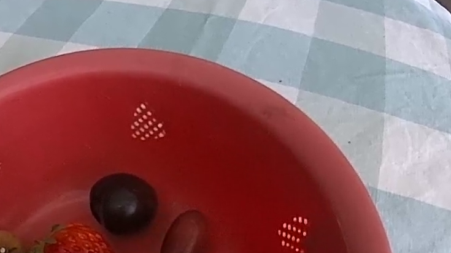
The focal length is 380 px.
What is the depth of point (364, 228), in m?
0.105
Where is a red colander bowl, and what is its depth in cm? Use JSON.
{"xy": [129, 59], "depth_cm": 15.0}
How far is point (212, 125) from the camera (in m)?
0.146
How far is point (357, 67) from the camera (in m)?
0.217
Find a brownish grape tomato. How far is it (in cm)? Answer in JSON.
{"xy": [184, 243], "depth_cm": 14.9}
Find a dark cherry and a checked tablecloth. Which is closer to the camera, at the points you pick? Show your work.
Dark cherry: at (124, 203), depth ≈ 15.0 cm
Checked tablecloth: at (313, 10), depth ≈ 24.9 cm
Compare the depths: 15.0 < 24.9
Closer to the camera: dark cherry
